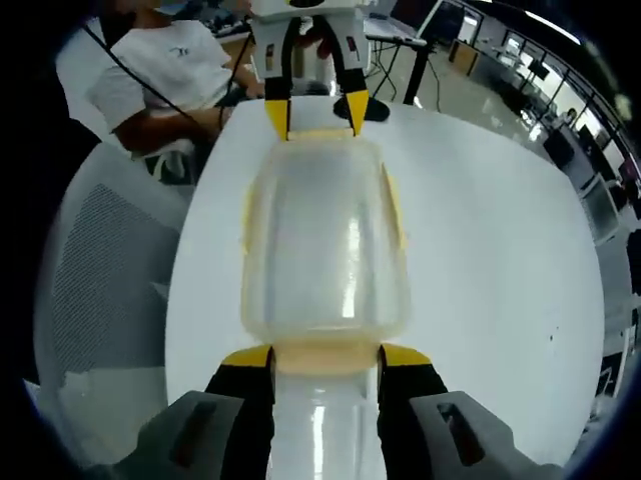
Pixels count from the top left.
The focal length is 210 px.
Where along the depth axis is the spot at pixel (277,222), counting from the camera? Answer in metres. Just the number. 0.208
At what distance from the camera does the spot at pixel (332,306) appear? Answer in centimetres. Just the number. 18.2
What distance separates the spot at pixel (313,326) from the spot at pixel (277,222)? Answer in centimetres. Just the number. 10.6
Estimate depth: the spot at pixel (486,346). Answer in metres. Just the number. 0.187
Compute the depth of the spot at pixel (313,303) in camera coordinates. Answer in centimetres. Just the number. 18.4
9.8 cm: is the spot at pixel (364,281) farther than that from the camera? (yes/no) Yes.
